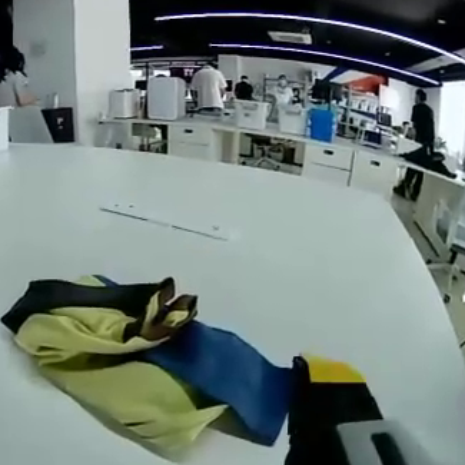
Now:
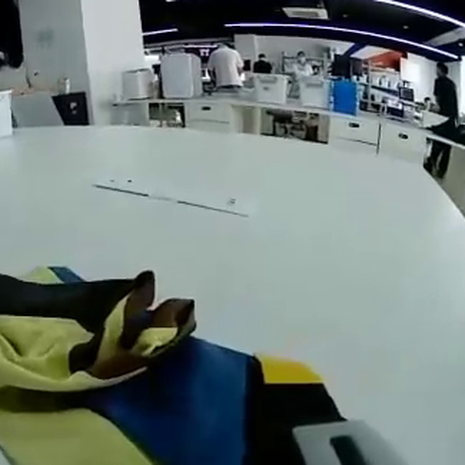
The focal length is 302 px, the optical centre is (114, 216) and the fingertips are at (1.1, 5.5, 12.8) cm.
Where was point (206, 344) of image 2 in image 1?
[200, 324]
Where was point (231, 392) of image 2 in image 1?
[221, 349]
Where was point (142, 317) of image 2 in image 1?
[167, 305]
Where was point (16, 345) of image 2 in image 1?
[88, 325]
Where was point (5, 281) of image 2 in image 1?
[62, 284]
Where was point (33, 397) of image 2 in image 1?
[99, 358]
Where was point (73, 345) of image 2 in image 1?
[126, 323]
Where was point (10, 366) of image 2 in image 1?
[87, 338]
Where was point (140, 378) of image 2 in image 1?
[168, 341]
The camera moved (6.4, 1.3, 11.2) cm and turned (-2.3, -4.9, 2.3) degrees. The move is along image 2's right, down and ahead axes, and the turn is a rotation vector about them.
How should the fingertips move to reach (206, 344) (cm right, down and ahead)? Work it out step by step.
In image 1: (200, 324)
Lens distortion: large, but it has little effect on this depth
Corrected for the turn = (200, 324) rotated by (2.3, 4.9, -2.3) degrees = (231, 309)
Shift in y = 309 - 344 = -35 px
Pixels from centre = 309 - 216 = 93 px
Depth = (focal length · move down - pixels from centre · move ahead) / shift = (302 · 1.3 - 93 · 11.2) / (-35) = (392.6 - 1041.6) / (-35) = -649 / (-35) = 18.5 cm
Right of the camera ≈ 6.2 cm
Down from the camera ≈ 8.7 cm
Offset = (right, down, depth) - fingertips = (6.2, 8.7, 18.5) - (1.1, 5.5, 12.8) = (5.1, 3.2, 5.7) cm
Between the fingers? no
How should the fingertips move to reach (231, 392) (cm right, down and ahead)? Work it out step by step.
In image 1: (221, 349)
Lens distortion: too large to triangulate
Estimated depth ≈ 14.5 cm
Right of the camera ≈ 6.8 cm
Down from the camera ≈ 10.3 cm
Offset = (right, down, depth) - fingertips = (6.8, 10.3, 14.5) - (1.1, 5.5, 12.8) = (5.7, 4.8, 1.7) cm
Between the fingers? no
